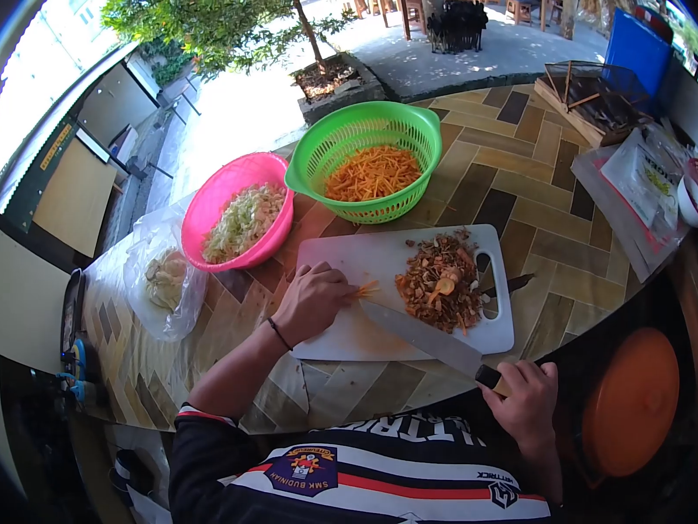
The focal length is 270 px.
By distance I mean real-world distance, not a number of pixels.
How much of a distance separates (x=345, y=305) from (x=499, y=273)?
0.236m

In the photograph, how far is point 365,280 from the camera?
0.408 meters

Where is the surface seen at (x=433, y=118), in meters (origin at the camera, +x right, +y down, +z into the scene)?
(0.128, -0.218, 0.353)

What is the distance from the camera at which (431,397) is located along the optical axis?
1.057ft

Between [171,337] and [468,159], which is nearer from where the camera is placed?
[171,337]

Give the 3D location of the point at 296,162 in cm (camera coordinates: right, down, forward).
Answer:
(-8.1, -15.2, 38.9)

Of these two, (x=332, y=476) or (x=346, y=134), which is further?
(x=346, y=134)

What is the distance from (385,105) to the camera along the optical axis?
39.0 centimetres

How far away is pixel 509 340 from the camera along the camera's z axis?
314 millimetres

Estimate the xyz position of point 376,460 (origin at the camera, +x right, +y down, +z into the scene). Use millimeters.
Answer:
(24, 181, 195)

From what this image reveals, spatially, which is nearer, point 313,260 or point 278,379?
point 278,379

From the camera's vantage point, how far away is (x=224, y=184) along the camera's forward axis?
0.517 m

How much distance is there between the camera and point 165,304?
17.43 inches

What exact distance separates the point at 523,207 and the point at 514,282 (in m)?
0.145

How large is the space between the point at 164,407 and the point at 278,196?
0.505 meters

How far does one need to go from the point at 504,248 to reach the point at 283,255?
0.377m

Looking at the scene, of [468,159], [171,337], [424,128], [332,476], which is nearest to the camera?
[332,476]

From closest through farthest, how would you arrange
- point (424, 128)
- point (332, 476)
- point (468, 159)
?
point (332, 476) → point (424, 128) → point (468, 159)

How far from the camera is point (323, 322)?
34.6 centimetres

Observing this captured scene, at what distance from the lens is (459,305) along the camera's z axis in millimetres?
348

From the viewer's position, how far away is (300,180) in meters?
0.376

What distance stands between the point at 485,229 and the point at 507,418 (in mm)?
283

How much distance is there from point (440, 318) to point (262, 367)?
0.248 meters
